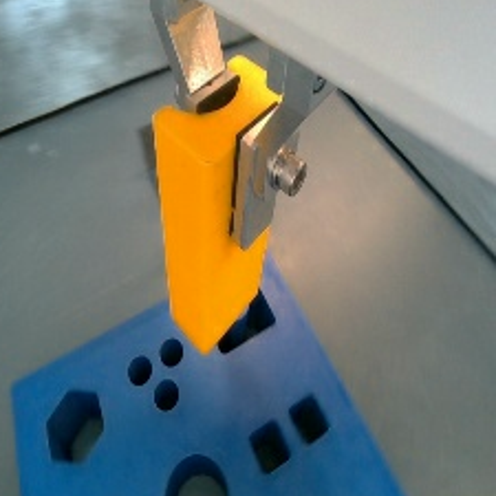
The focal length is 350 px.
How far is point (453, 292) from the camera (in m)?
0.344
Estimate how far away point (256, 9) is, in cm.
7.7
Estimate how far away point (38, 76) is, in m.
0.485
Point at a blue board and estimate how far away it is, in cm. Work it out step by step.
Pixel: (109, 433)
Edge pixels: (14, 407), (353, 407)
Size in pixels = 353 − 14 = 339 px
Physical size ≈ 25.2 cm
Depth = focal length × physical size ÷ size in pixels = 350 × 25.2 ÷ 339 = 26.0 cm
